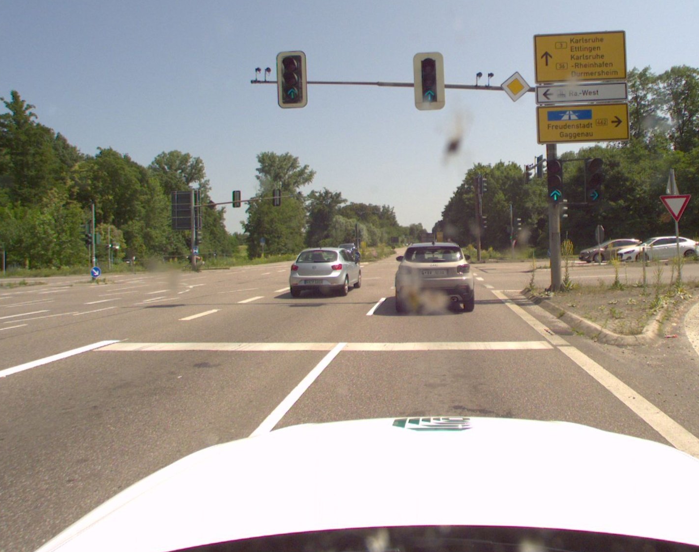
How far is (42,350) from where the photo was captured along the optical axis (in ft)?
26.3

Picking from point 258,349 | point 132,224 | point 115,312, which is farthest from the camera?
point 132,224

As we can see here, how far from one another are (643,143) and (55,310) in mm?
54735

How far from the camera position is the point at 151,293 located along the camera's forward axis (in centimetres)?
1911

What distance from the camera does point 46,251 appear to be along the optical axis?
53.0 metres

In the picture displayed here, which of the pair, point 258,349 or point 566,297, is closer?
point 258,349

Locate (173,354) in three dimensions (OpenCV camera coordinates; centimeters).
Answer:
(-236, 105, 723)

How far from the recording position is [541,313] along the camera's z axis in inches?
379

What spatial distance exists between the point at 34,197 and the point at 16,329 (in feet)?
211

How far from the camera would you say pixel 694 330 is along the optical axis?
6.96 m

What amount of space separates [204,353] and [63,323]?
5385 millimetres

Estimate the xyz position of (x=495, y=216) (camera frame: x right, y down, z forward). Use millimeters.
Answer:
(19927, -7952, 61172)

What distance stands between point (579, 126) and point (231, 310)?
986cm

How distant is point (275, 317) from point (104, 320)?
3598 mm

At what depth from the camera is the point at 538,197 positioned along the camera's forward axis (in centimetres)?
5632

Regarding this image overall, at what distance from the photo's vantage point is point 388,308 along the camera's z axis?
11.3 meters

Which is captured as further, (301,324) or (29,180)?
(29,180)

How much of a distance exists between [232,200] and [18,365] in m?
33.6

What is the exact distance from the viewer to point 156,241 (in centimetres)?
8428

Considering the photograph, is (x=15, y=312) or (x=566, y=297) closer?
(x=566, y=297)

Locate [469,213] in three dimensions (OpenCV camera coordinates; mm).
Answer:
(19287, -9727, 72441)

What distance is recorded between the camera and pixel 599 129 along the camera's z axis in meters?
11.3

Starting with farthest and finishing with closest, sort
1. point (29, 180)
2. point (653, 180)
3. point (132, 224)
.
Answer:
point (132, 224), point (29, 180), point (653, 180)
